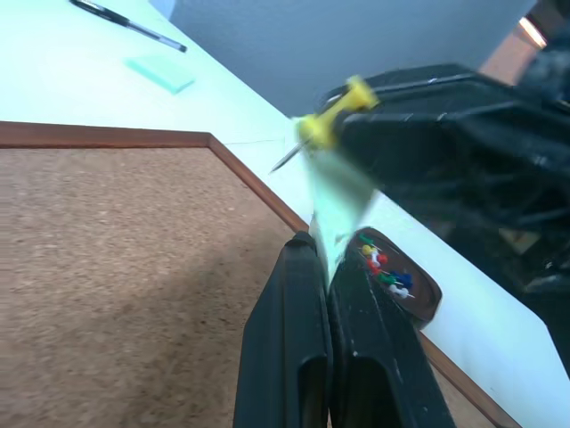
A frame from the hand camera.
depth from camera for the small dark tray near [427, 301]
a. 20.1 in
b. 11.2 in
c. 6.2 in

b.

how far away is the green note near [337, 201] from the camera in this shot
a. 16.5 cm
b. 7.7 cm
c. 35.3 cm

b.

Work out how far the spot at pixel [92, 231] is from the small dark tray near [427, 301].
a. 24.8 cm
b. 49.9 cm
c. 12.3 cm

a.

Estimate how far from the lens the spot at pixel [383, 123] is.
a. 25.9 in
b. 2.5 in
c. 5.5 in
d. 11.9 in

b.

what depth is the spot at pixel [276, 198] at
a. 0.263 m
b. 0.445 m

a.

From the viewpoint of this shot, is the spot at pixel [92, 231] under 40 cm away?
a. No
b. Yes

b.

